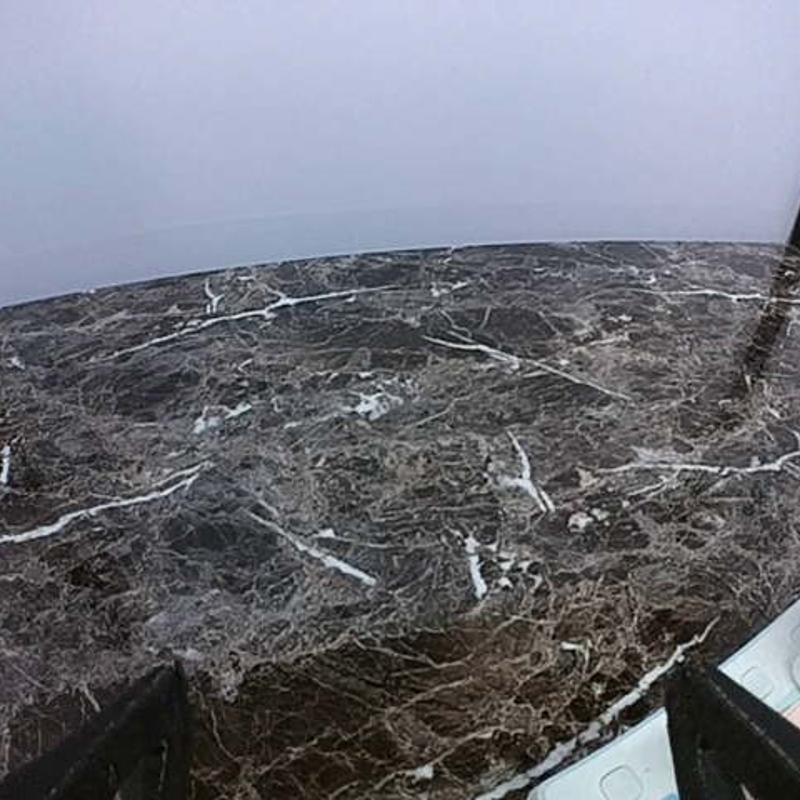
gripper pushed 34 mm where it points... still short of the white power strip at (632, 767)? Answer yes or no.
yes

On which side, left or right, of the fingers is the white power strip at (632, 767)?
right

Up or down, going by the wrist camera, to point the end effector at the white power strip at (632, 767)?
down

